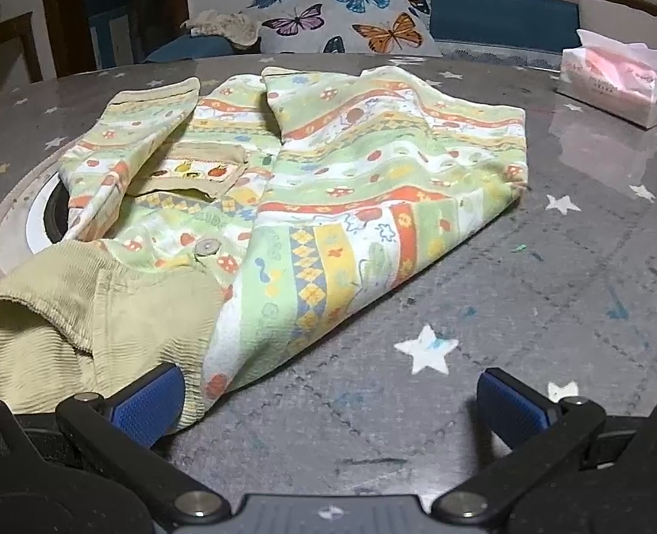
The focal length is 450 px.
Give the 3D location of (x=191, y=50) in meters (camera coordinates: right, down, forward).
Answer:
(-0.423, -0.668, 1.238)

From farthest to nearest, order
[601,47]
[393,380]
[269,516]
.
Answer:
[601,47], [393,380], [269,516]

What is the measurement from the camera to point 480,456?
13.8 cm

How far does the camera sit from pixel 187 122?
379 mm

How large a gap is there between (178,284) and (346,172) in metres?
0.121

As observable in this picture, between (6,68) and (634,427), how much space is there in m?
2.979

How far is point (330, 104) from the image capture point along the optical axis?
12.88 inches

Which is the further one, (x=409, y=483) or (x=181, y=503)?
(x=409, y=483)

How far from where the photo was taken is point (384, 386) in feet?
0.537

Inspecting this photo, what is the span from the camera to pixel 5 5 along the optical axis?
173.3 cm

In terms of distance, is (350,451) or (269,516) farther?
(350,451)

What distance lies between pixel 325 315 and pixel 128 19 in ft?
12.056

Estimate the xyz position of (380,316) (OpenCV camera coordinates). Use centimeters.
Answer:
(2.2, 2.1, 19.2)

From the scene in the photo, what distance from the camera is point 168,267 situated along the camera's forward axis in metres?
0.209

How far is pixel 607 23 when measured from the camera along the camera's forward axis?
140.9 cm

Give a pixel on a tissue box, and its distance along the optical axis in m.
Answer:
(617, 84), 0.384 m

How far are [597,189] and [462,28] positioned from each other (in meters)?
1.664

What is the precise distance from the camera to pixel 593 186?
27.9cm
